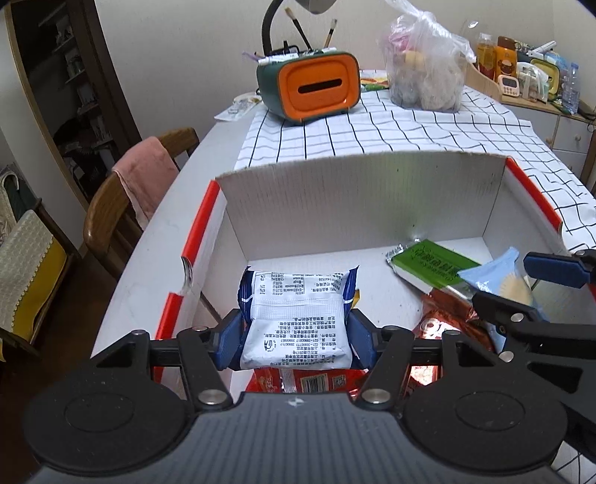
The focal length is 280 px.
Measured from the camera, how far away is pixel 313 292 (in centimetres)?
14.7

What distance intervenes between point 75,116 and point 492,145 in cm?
362.4

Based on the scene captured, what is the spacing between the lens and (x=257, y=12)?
2.141ft

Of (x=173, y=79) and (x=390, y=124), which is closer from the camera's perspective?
(x=390, y=124)

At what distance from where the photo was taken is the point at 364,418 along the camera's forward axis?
5.2cm

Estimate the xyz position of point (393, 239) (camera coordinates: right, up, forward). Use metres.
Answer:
(0.101, 0.009, 0.273)

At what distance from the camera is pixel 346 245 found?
0.916 feet

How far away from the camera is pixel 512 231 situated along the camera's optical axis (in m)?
0.202

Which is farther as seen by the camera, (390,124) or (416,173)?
(390,124)

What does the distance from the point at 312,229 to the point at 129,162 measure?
1.638 feet

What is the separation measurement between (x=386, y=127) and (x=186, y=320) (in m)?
0.488

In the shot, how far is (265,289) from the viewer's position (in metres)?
0.149

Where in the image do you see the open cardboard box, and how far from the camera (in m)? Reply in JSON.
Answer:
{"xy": [358, 194], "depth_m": 0.238}

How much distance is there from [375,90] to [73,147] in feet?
10.517

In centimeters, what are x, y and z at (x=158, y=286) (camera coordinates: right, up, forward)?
(-15.8, -4.5, 29.6)

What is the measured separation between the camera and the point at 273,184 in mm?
234

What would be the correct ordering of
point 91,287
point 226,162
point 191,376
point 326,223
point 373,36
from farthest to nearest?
point 91,287
point 373,36
point 226,162
point 326,223
point 191,376

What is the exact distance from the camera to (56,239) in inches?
48.54

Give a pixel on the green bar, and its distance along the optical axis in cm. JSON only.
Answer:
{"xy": [432, 266], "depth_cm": 21.9}
